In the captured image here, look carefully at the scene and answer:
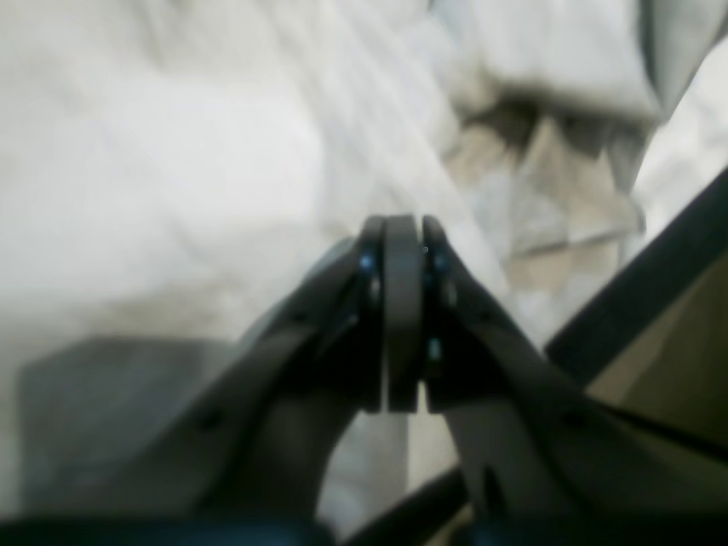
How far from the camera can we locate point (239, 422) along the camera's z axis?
6.2 cm

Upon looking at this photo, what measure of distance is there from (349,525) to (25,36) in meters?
0.159

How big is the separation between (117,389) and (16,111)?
0.067m

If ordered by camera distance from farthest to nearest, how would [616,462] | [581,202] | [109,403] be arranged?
[581,202] → [109,403] → [616,462]

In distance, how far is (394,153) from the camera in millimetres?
143

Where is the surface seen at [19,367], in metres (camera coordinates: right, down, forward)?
(-0.076, 0.021, 0.108)

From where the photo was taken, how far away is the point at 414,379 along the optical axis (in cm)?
10.1

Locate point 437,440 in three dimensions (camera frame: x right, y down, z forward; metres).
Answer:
(0.026, 0.059, 0.163)

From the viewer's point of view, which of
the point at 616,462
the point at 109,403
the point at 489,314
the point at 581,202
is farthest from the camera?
the point at 581,202

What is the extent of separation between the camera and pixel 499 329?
0.078 meters

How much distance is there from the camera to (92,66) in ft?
0.370

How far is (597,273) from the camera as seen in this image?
7.51 inches

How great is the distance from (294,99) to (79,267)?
2.75 inches

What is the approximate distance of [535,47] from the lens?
137 mm

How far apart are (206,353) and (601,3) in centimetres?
16.3

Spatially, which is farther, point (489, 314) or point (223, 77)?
point (223, 77)

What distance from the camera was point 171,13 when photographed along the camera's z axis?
0.119 meters

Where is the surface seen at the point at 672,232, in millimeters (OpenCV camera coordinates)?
(150, -20, 214)

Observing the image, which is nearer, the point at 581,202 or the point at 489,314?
the point at 489,314

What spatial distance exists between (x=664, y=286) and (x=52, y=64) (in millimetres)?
248

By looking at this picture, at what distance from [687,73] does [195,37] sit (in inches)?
6.43

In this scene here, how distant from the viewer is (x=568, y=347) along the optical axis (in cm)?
19.0

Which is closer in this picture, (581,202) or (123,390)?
(123,390)
